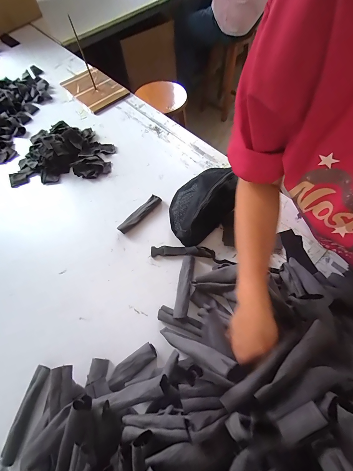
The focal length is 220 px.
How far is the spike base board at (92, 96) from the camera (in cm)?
94.0
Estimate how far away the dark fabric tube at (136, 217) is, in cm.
63.6
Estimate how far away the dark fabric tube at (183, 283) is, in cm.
53.0
